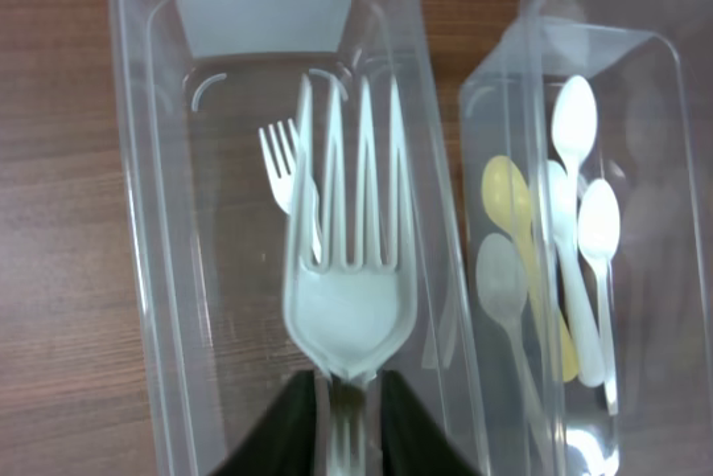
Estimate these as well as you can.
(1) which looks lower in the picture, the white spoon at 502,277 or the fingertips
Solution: the fingertips
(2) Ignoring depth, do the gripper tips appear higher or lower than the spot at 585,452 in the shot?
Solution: higher
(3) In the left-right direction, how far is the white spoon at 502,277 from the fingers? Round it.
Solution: right 10 centimeters
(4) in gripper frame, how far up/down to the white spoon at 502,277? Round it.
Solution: down 8 centimeters
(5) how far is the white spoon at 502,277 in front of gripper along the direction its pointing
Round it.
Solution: 18 centimeters
